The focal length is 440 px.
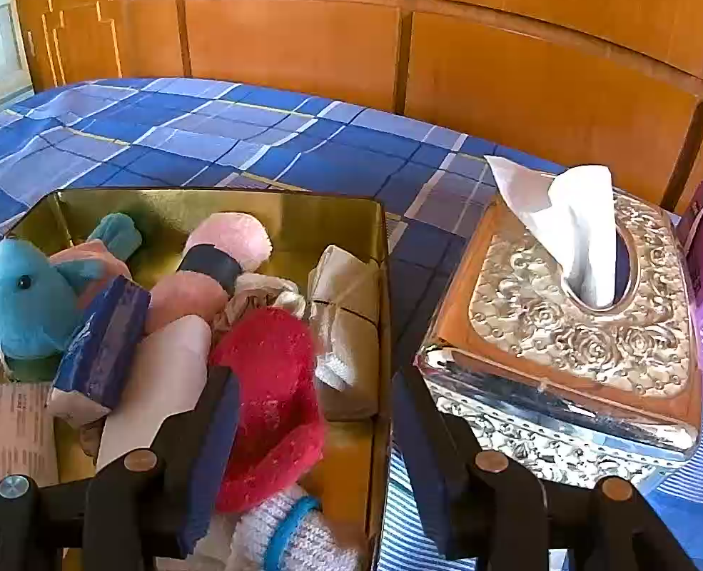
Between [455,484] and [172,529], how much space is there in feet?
0.17

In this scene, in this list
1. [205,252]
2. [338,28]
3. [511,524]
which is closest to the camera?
[511,524]

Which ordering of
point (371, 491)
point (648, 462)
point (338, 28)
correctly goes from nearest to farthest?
point (648, 462) → point (371, 491) → point (338, 28)

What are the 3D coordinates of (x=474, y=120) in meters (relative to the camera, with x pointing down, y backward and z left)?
(-0.207, -0.519, -0.160)

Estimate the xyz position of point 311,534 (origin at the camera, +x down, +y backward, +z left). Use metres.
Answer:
(0.090, -0.139, 0.013)

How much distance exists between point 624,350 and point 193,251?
0.817 ft

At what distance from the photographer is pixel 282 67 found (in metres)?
0.59

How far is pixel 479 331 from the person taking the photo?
6.05 inches

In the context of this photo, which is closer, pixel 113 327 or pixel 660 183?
pixel 113 327

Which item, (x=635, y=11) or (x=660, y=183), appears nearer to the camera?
(x=635, y=11)

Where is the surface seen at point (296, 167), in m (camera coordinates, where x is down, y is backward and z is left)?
(-0.117, -0.423, 0.054)

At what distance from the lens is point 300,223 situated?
1.026 ft

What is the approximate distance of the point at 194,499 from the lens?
0.07 m

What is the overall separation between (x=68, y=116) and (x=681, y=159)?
2.874 feet

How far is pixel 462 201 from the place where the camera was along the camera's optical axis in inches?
15.46

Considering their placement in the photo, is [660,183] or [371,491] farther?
[660,183]

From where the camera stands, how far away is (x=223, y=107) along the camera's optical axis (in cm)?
55.0

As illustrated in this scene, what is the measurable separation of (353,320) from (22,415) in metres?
0.20

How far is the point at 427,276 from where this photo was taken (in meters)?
0.32

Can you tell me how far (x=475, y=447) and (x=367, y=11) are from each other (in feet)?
1.81

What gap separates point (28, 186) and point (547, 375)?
53.1 centimetres

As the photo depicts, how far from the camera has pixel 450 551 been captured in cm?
6.9

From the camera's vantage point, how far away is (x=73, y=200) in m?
0.30
